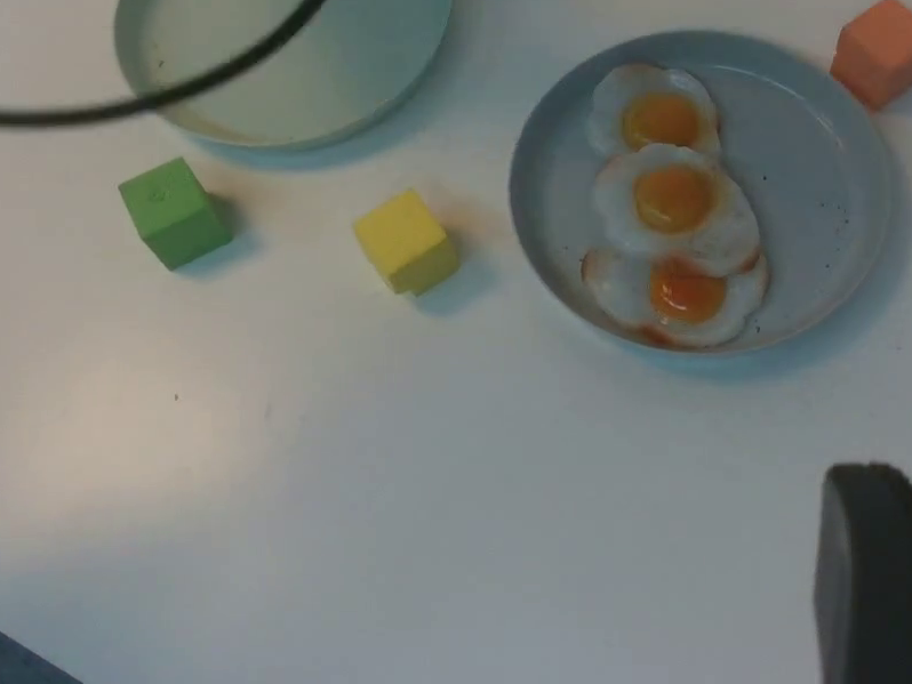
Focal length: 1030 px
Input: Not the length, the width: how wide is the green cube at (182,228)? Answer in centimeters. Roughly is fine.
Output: 4 centimeters
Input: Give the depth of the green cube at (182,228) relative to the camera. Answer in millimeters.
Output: Around 510 millimeters.
